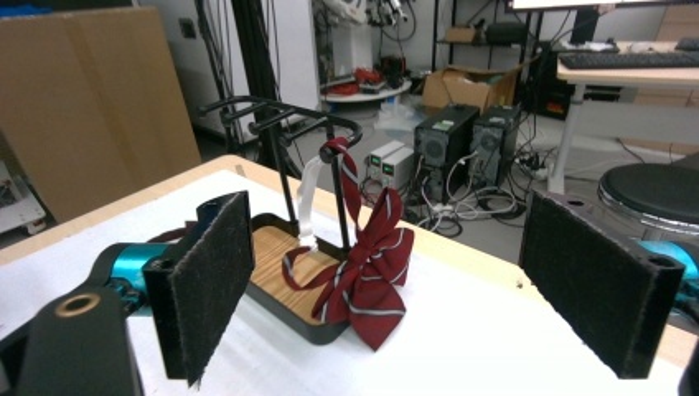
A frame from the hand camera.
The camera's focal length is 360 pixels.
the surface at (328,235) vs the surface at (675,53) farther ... The surface at (675,53)
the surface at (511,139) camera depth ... 1.68 m
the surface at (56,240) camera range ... 0.53 m
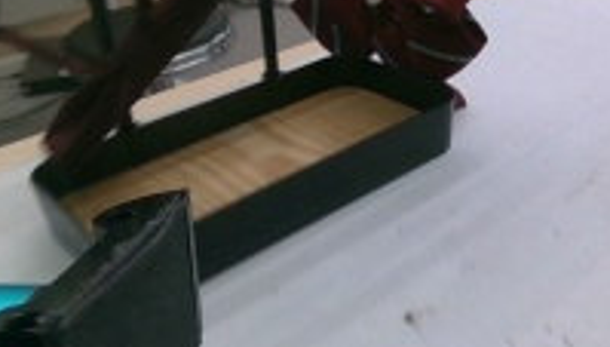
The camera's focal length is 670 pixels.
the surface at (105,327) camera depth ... 0.07 m
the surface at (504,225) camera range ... 0.30 m
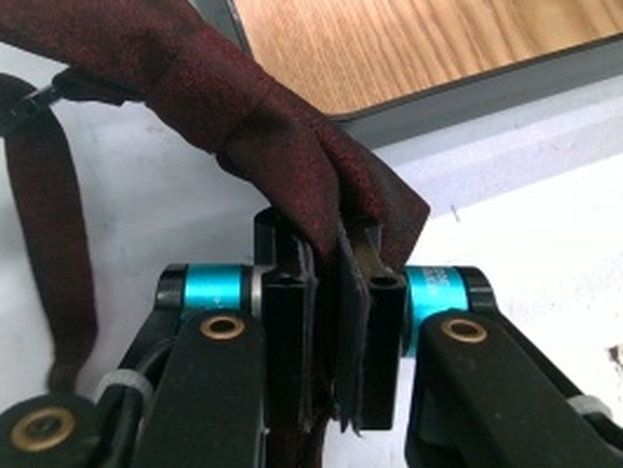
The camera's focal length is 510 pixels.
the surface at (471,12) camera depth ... 0.16 m
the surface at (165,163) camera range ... 0.14 m
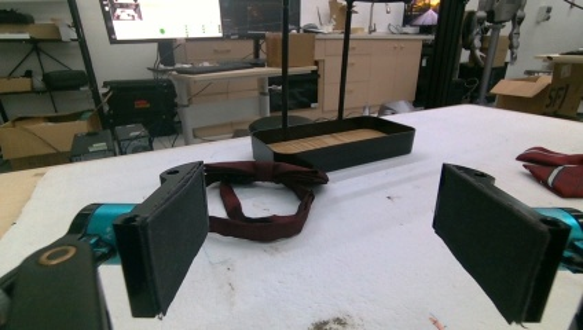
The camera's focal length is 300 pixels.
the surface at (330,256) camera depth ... 0.20 m
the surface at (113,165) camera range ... 0.36 m
